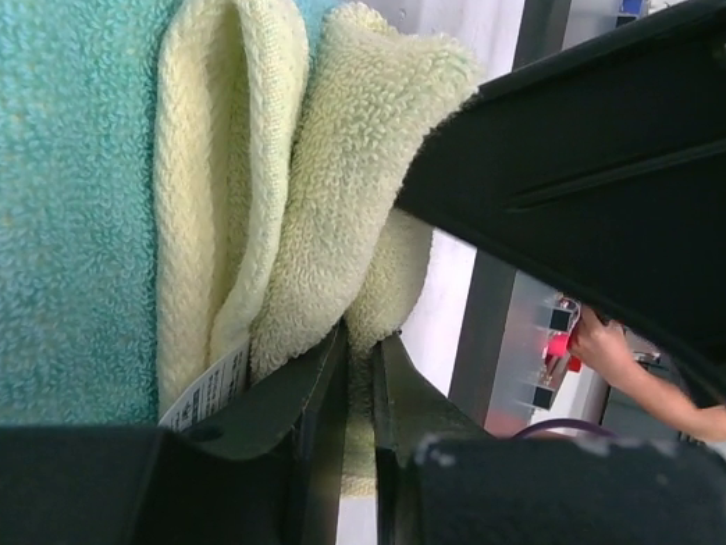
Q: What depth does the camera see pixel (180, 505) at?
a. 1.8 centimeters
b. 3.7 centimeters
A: b
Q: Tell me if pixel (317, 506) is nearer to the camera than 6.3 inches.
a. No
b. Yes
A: b
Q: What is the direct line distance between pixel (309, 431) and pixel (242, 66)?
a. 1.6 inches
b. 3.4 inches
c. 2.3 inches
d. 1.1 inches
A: c
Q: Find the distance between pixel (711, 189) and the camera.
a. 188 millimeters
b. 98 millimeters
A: b
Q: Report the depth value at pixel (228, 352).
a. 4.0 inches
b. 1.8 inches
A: a
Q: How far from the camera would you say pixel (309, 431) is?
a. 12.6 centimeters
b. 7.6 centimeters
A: b
